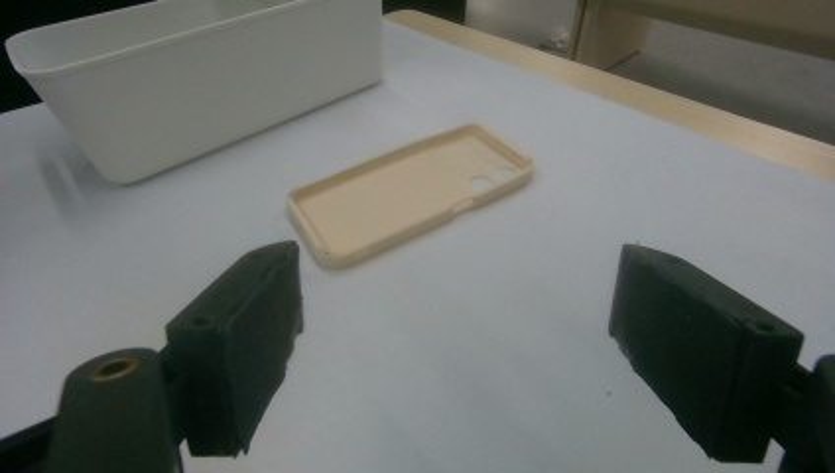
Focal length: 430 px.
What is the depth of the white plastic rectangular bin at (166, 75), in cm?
32.9
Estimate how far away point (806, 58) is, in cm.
195.0
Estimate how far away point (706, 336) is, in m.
0.071
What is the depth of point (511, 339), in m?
0.220
